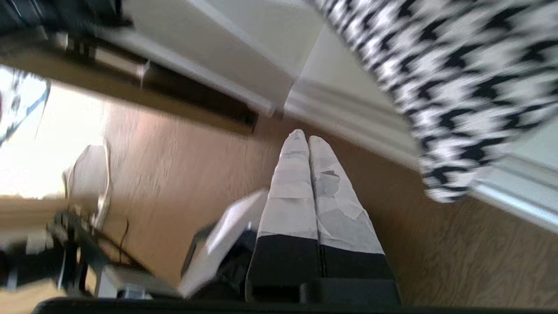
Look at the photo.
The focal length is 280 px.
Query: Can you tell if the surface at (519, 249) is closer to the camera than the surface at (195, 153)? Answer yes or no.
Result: yes
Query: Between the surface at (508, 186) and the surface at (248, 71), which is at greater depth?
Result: the surface at (248, 71)
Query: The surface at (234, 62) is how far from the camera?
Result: Somewhere near 66.3 centimetres.
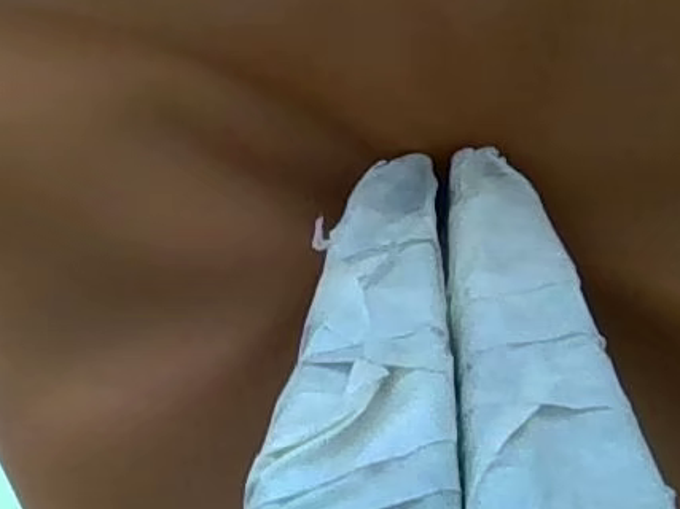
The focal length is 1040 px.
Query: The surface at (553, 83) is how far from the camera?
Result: Somewhere near 16.2 centimetres.
